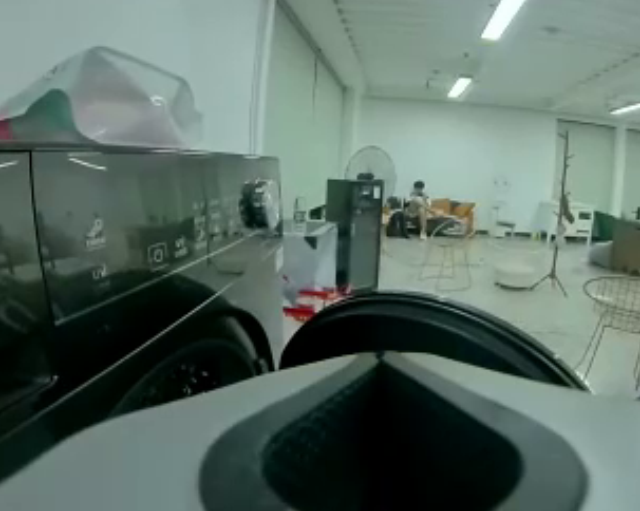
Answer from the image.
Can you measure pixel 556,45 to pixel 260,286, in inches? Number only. 169.2
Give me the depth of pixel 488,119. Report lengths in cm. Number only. 448.5
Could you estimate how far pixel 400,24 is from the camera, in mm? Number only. 2930
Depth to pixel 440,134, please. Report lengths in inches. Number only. 187.0
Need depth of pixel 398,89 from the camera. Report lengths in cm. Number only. 467.7
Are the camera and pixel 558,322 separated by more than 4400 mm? No
